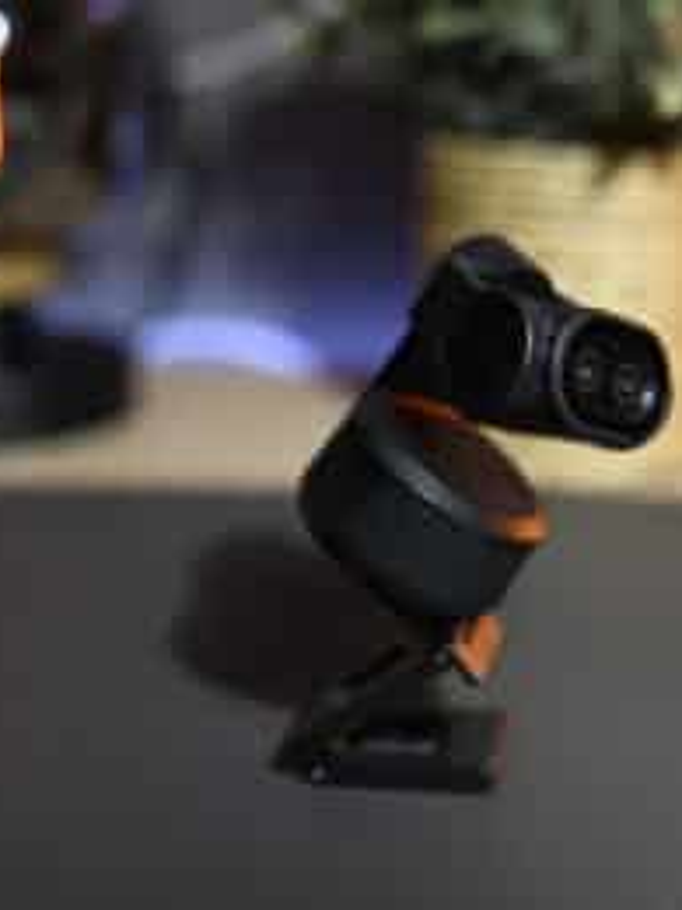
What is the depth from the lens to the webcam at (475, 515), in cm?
41.1
